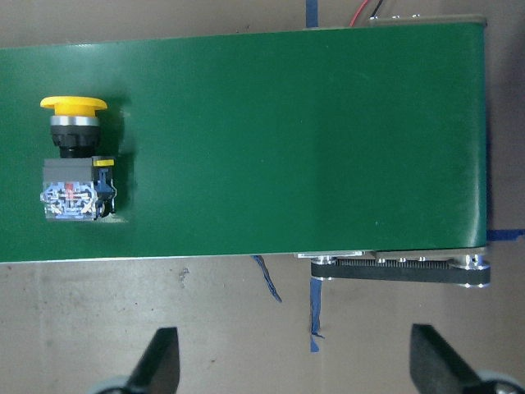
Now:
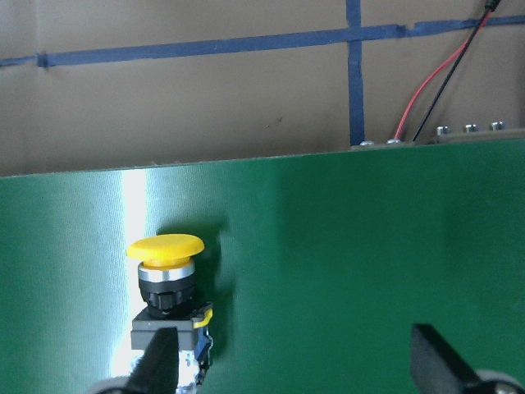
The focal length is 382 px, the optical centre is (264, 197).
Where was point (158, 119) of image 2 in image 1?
[143, 22]
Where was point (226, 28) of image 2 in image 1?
out of view
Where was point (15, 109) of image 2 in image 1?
[15, 10]
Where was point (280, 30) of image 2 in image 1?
out of view
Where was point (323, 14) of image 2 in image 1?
out of view
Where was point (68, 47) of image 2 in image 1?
out of view
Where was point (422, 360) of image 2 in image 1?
on the gripper
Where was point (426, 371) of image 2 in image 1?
on the gripper
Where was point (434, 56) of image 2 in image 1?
out of view
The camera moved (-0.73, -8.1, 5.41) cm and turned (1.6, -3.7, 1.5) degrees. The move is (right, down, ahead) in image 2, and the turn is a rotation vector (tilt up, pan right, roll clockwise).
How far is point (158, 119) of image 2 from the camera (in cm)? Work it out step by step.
Match in image 1: (143, 22)
Lens distortion: small
Corrected for the turn = (143, 22) rotated by (-1.6, 3.7, -1.5) degrees = (167, 41)
Shift in y = 41 - 119 = -78 px
Pixels from centre = 41 - 197 = -156 px
Depth = (focal length * move down - pixels from centre * move ahead) / shift = (382 * (-8.1) - (-156) * 5.41) / (-78) = (-3094.2 - (-843.96)) / (-78) = -2250.24 / (-78) = 28.8 cm
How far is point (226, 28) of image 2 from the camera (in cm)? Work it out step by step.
Match in image 1: out of view, so can't triangulate
Depth by eye ~ 28.0 cm
